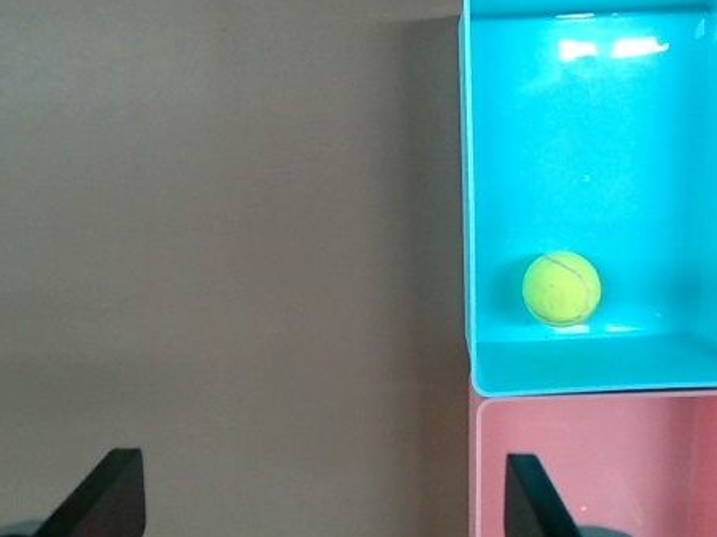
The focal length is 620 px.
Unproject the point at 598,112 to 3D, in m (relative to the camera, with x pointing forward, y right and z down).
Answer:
(0.542, 0.215, -0.140)

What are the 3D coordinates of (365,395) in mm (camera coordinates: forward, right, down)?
(599, 7, 122)

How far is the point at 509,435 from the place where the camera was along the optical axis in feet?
1.97

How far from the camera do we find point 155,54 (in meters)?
0.54

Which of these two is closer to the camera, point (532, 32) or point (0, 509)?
point (532, 32)

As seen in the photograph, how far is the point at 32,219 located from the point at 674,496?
67.4 centimetres

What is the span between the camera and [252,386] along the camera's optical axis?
23.63 inches

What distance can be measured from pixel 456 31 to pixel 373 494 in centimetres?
44.7

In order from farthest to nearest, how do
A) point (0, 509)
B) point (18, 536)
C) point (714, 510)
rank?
point (0, 509), point (714, 510), point (18, 536)

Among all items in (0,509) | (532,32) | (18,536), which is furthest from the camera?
(0,509)

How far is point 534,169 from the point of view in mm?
554

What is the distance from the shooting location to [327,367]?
1.951 feet

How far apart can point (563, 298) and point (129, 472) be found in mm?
432

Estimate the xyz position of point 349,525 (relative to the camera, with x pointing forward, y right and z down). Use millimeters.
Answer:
(627, -9, 257)

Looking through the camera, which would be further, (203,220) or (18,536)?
(203,220)

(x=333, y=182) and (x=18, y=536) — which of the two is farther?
(x=333, y=182)

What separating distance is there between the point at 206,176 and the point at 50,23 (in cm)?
19.0

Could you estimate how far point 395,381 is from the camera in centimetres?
59.6

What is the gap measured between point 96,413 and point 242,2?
41.2 cm

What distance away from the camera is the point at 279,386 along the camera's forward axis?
0.60 m

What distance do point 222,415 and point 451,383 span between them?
0.736 feet

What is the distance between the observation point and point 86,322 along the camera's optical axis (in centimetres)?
59.2

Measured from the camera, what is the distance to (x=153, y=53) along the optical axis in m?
0.54
